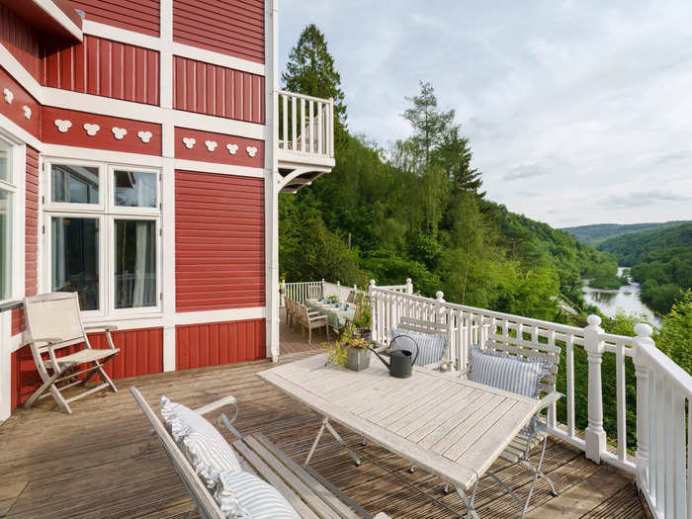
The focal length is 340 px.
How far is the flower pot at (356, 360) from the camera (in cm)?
257.6
